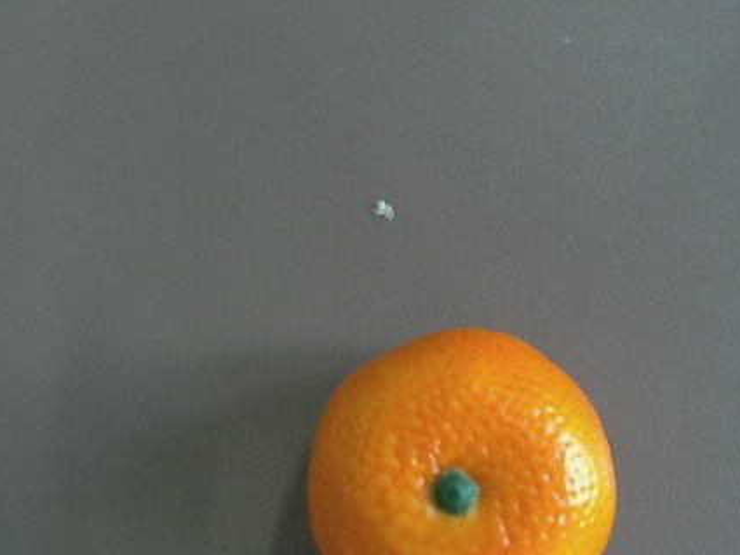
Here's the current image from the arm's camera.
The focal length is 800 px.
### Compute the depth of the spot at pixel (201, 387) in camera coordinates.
roughly 0.229 m

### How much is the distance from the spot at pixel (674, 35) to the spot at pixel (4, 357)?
roughly 0.216 m

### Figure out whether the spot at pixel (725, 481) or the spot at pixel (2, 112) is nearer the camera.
the spot at pixel (725, 481)

